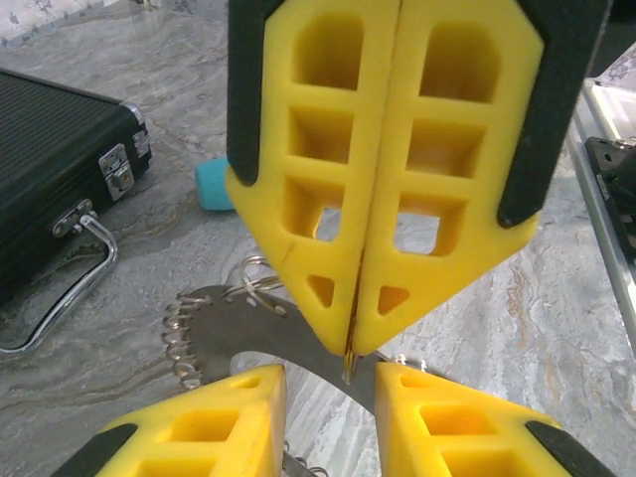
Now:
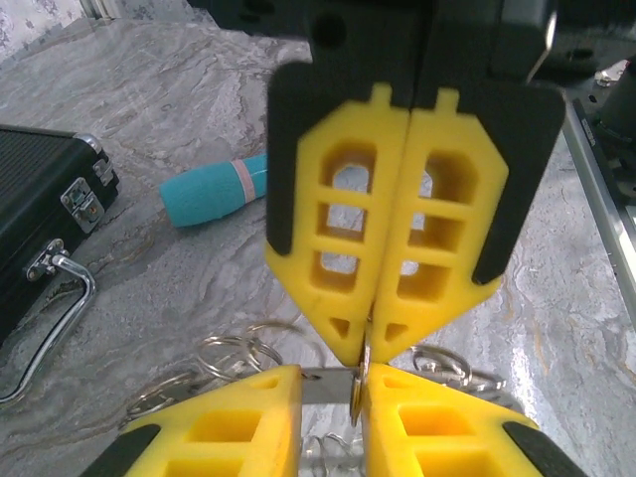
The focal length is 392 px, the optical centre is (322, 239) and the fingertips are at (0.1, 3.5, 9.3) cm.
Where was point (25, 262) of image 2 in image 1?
[53, 218]
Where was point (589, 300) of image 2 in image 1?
[599, 341]
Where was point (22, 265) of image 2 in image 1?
[49, 220]
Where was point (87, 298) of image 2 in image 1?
[108, 264]
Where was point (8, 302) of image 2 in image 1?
[26, 256]
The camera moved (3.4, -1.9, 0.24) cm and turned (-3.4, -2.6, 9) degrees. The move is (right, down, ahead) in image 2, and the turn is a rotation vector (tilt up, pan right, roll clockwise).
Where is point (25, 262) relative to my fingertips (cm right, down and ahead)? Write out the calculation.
Same point in image 1: (53, 218)
Lens distortion: small
With the camera's turn undone = (53, 218) rotated by (3.4, 2.6, -9) degrees = (76, 236)
Shift in x = 76 - 25 = 51 px
Pixels from centre = 76 - 322 = -246 px
Depth = (focal length × move right - pixels from centre × move ahead) / shift = (392 × 3.4 - (-246) × 0.24) / 51 = (1332.8 - (-59.04)) / 51 = 1391.84 / 51 = 27.3 cm
Right of the camera ≈ -21.1 cm
Down from the camera ≈ 1.7 cm
From the fingertips = (right, down, depth) - fingertips = (-21.1, 1.7, 27.3) - (0.1, 3.5, 9.3) = (-21.2, -1.8, 18.0) cm
If I closed now, would that point be between the fingertips? no
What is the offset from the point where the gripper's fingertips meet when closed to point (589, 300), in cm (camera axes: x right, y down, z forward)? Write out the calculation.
Same point in image 1: (599, 341)
Lens distortion: small
With the camera's turn undone = (599, 341) rotated by (3.4, 2.6, -9) degrees = (635, 273)
Shift in x = 635 - 589 = 46 px
Pixels from centre = 635 - 322 = 313 px
Depth = (focal length × move right - pixels from centre × move ahead) / shift = (392 × 3.4 - 313 × 0.24) / 46 = (1332.8 - 75.12) / 46 = 1257.68 / 46 = 27.3 cm
Right of the camera ≈ 18.9 cm
Down from the camera ≈ 4.3 cm
From the fingertips = (right, down, depth) - fingertips = (18.9, 4.3, 27.3) - (0.1, 3.5, 9.3) = (18.8, 0.8, 18.0) cm
If I closed now, would that point be between the fingertips? no
